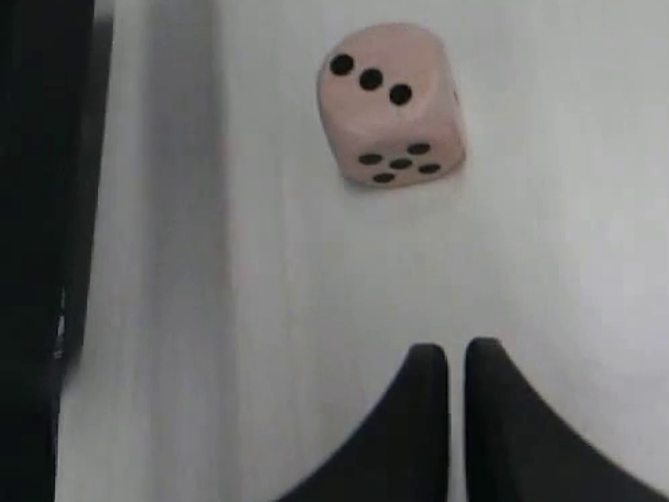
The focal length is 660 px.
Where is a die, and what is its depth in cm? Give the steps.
Pixel: (386, 91)
Opposite edges: (369, 28), (408, 184)
Size in pixels = √((408 − 369)² + (184 − 28)²) = 161 px
Actual size ≈ 3.8 cm
Distance from the camera = focal length × actual size / size in pixels = 660 × 3.8 / 161 = 15.6 cm
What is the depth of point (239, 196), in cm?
18.1
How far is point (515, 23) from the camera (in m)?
0.178
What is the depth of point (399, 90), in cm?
14.4
